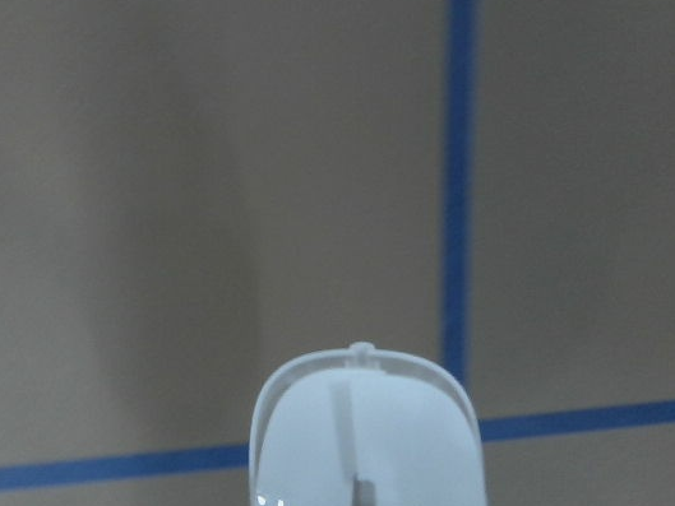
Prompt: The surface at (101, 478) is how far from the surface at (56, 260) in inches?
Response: Approximately 3.6 inches

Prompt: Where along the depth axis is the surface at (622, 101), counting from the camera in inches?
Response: Approximately 9.3 inches

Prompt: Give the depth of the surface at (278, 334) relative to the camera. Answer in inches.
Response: Approximately 9.3 inches

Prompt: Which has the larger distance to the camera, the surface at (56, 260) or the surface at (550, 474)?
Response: The surface at (550, 474)

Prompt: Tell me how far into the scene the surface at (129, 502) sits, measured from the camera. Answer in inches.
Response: Approximately 9.5 inches

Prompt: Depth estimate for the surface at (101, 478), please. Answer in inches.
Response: Approximately 9.4 inches

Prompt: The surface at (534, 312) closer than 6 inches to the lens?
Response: No

